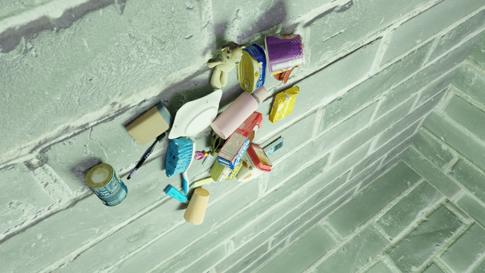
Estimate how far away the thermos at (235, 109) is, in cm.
105.8
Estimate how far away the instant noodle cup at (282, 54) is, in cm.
94.7
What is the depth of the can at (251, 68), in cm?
96.5
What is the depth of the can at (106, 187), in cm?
92.2
